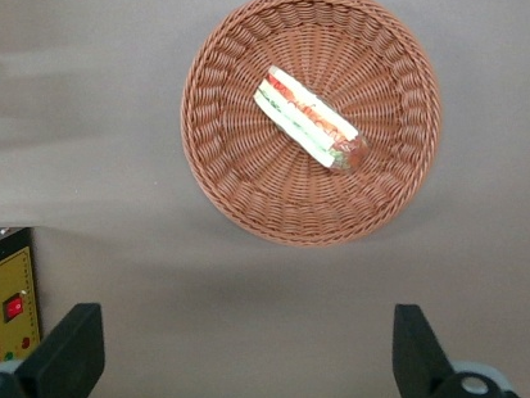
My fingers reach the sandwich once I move 1 inch to the right, 1 inch up and 14 inches forward.
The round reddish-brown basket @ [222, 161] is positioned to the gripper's left.
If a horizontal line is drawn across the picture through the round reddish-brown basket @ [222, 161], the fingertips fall below it.
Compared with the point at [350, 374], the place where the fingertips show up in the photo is higher.
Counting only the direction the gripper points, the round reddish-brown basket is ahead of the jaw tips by 17 inches.
